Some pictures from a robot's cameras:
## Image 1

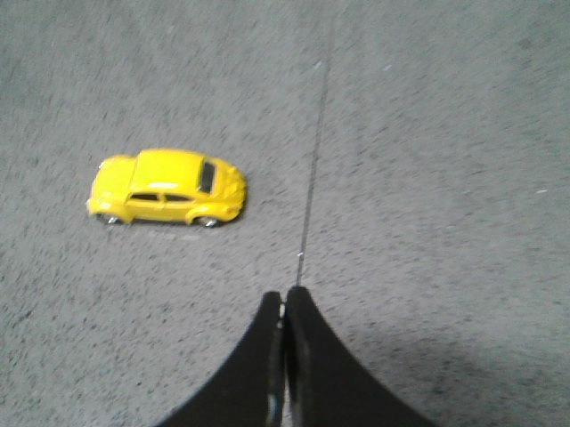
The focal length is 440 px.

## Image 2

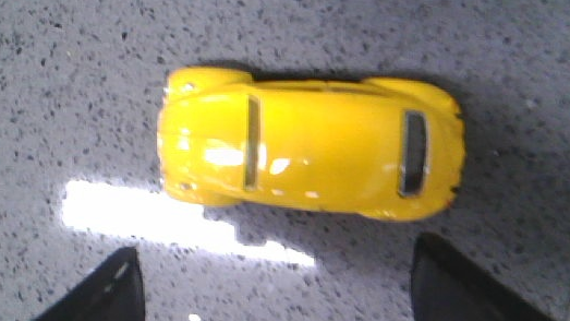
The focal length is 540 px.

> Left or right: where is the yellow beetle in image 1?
left
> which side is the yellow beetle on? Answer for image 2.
right
